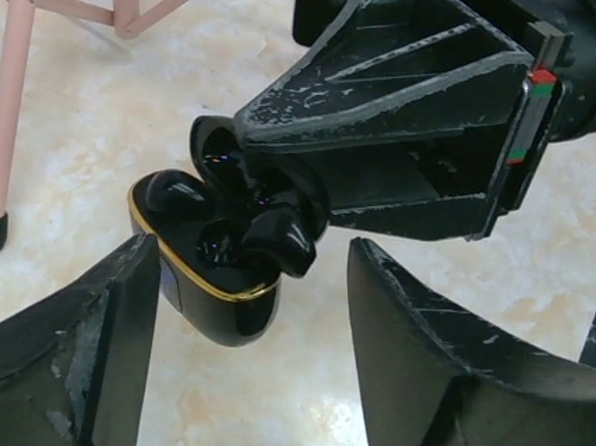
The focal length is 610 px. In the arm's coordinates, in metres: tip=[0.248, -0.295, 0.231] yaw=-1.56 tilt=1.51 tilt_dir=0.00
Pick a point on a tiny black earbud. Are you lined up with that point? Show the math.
Tiny black earbud: at (277, 239)
Going straight down, the gripper lands at: (248, 253)
Gap right in the picture: about 0.006 m
Gap up in the picture: about 0.000 m
Picture right, in the arm's axes = (cos(yaw), sin(yaw)) = (cos(-1.56), sin(-1.56)) = (0.011, -1.000)
Picture up, in the arm's axes = (-sin(yaw), cos(yaw)) = (1.000, 0.011)
Move = gap right * picture right + gap up * picture up = 0.006 * (0.011, -1.000) + 0.000 * (1.000, 0.011) = (0.000, -0.006) m
Goal = tip + move = (0.248, -0.295) + (0.000, -0.006) = (0.248, -0.301) m
Distance to move = sqrt(0.000^2 + (-0.006)^2) = 0.006 m
Lined up (within 0.02 m)? 0.006 < 0.02, so yes
